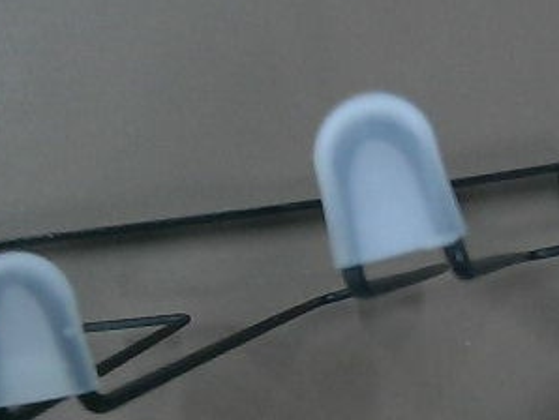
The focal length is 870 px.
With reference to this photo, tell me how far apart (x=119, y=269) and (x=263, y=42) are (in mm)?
95

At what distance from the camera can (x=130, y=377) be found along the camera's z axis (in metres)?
0.31

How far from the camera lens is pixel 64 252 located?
12.70 inches

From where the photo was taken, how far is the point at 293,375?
0.30m

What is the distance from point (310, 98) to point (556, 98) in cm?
8.3

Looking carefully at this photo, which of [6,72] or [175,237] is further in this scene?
[6,72]

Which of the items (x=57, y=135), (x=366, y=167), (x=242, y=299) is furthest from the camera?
(x=57, y=135)

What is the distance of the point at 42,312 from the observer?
147 mm

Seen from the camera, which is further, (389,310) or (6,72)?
(6,72)

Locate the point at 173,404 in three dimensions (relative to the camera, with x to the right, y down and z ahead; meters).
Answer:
(-0.037, 0.068, 0.307)

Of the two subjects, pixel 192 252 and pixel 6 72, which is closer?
pixel 192 252

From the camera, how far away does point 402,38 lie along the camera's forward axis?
29.6cm

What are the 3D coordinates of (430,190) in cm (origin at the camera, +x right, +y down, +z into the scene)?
(2.3, -0.3, 13.2)

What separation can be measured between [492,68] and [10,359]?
19.5cm

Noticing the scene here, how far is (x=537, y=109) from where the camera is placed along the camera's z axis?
0.927ft

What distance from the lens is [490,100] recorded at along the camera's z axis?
28.7 centimetres

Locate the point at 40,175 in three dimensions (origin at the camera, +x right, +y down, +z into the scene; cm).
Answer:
(-8.6, -1.2, 32.8)

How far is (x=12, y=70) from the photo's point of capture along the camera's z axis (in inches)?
13.15

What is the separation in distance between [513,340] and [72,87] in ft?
0.59

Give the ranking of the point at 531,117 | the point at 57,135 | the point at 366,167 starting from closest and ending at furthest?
the point at 366,167 → the point at 531,117 → the point at 57,135

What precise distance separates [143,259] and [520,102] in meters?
0.14

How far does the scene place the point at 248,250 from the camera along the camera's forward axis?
0.998 ft

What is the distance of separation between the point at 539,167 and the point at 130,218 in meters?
0.14
